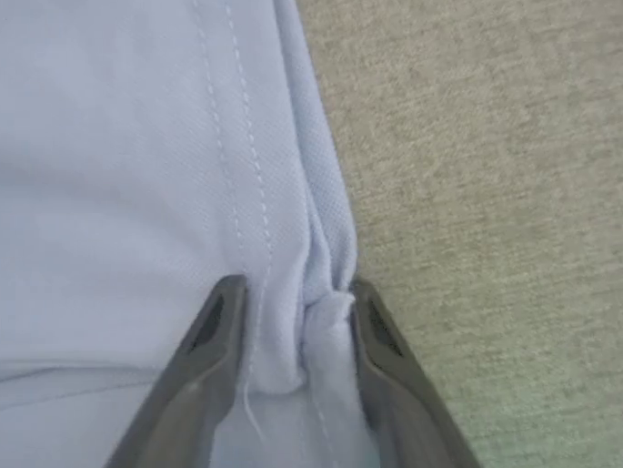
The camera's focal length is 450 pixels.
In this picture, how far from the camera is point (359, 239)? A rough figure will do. 0.10 metres
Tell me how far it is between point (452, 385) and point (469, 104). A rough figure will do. 0.06 metres
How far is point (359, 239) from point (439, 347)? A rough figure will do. 0.03 metres
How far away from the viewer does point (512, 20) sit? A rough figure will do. 0.10 metres
